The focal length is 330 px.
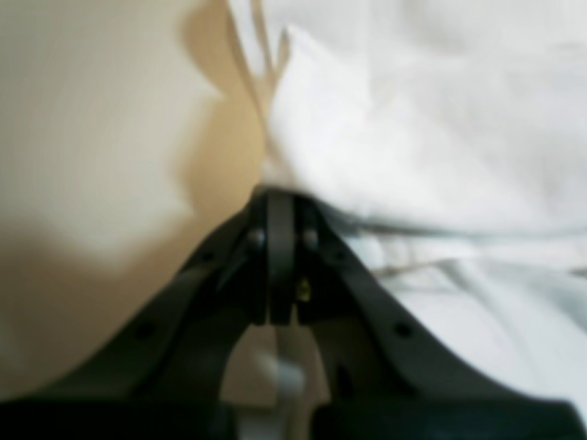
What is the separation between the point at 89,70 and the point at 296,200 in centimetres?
11.2

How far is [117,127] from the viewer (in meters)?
0.140

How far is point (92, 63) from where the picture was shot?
140 mm

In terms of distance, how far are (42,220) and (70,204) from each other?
0.071 ft

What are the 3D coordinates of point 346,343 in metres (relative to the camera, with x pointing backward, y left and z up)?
(-0.077, -0.012, -0.029)

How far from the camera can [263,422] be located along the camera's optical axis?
0.439ft

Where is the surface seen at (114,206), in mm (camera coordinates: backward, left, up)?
(-145, 81, 6)

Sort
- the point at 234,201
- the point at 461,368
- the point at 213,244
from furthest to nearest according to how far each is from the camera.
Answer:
1. the point at 234,201
2. the point at 213,244
3. the point at 461,368

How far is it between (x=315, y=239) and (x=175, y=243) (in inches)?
2.74

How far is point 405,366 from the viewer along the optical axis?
0.184ft

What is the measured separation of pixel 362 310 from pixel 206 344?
1.47 inches

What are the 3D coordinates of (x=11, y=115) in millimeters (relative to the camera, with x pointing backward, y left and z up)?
(-158, 141, 52)

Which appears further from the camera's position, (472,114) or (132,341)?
(472,114)

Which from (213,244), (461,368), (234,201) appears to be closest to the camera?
(461,368)

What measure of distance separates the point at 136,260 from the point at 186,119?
0.066 meters

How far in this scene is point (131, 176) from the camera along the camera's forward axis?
0.140 m

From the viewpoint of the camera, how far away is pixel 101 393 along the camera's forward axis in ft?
0.158

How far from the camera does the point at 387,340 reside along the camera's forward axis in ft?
0.202

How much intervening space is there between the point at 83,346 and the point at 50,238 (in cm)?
5.7

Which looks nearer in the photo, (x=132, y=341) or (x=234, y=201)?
(x=132, y=341)

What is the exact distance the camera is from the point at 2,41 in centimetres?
15.5

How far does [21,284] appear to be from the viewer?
169mm

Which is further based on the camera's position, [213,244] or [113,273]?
[113,273]
